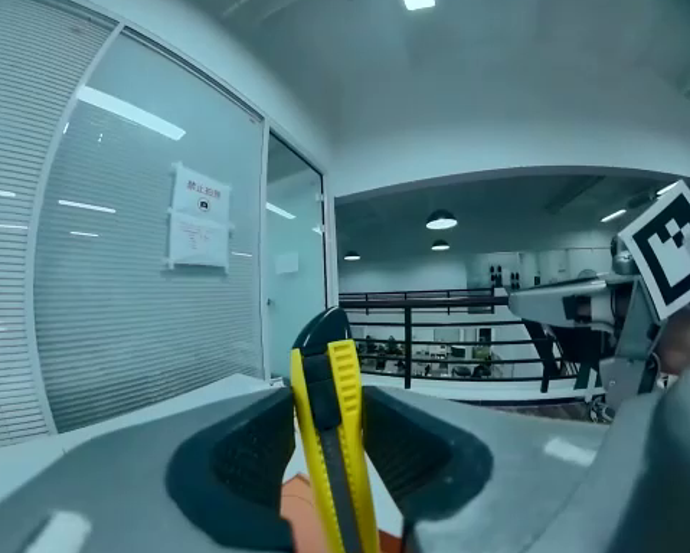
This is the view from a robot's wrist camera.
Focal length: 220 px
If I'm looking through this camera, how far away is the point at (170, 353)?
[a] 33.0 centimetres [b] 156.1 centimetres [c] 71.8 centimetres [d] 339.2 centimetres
c
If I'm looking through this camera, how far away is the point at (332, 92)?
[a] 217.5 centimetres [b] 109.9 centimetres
a
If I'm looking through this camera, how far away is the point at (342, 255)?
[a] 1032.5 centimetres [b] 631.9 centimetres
b
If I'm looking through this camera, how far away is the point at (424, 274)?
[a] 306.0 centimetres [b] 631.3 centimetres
b
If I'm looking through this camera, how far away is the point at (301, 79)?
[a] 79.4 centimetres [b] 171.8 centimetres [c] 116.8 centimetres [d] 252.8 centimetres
b
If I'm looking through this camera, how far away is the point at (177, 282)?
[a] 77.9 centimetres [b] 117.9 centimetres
a
